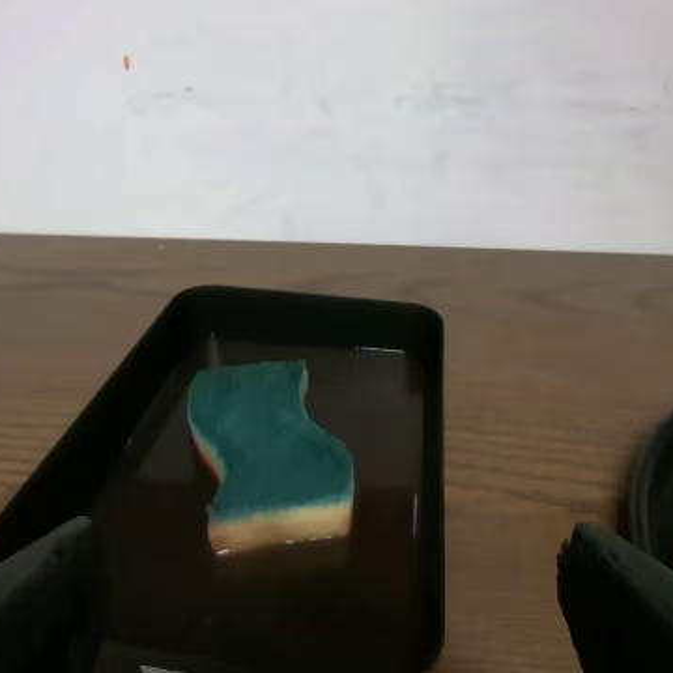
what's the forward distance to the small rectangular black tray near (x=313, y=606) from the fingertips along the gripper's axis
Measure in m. Approximately 0.116 m.
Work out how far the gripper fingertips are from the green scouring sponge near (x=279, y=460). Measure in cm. Approximately 21.2 cm.
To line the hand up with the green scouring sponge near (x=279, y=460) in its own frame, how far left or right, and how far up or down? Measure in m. Left 0.028 m / down 0.117 m.
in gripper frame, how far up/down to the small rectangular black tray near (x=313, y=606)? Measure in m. Down 0.151 m.
